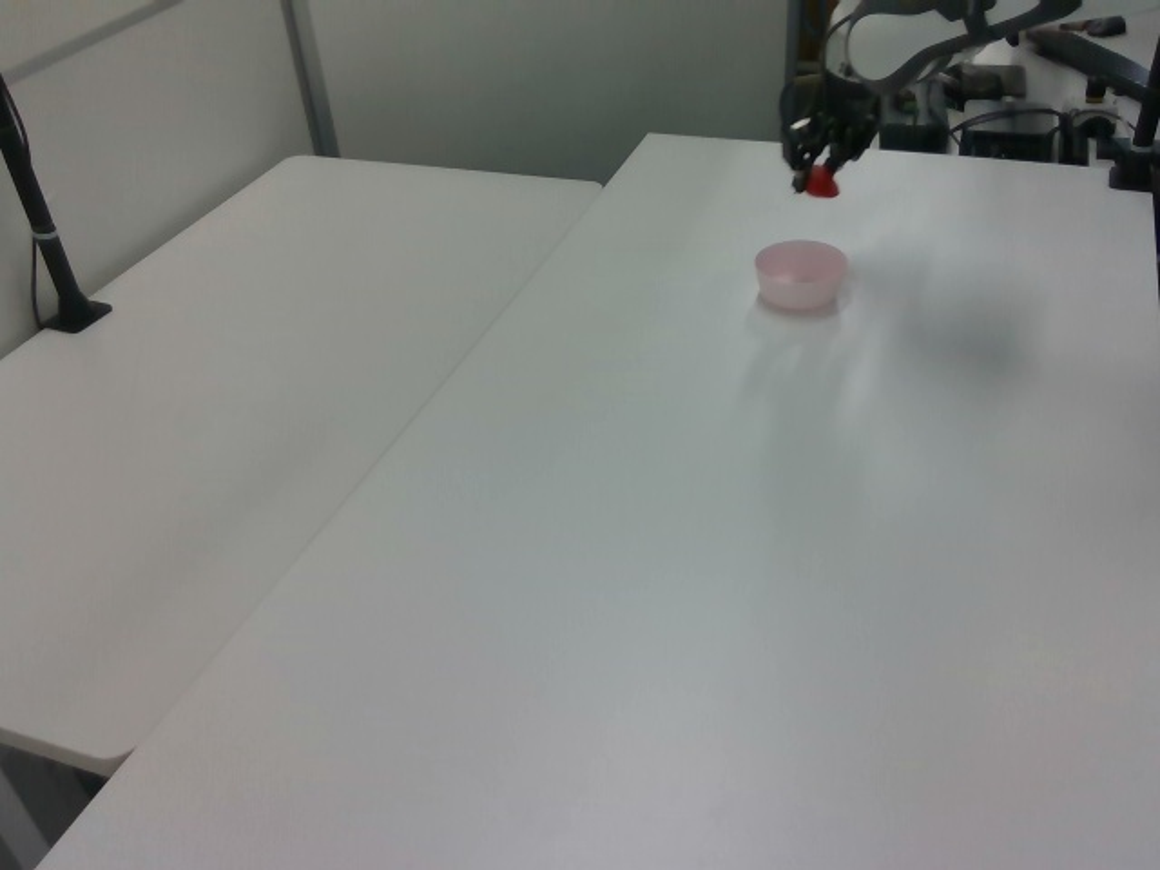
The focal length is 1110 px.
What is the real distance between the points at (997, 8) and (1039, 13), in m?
0.039
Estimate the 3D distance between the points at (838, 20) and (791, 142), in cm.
15.7
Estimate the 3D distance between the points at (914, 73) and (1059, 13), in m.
0.155
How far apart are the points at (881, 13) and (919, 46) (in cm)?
5.4
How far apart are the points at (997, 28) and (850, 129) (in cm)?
32.8
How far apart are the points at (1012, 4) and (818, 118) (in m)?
0.340
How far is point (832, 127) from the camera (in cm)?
137.1
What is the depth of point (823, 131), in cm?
137.9
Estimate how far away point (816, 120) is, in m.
1.362
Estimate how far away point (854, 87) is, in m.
1.313
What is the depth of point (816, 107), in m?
1.355
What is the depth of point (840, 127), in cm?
138.4
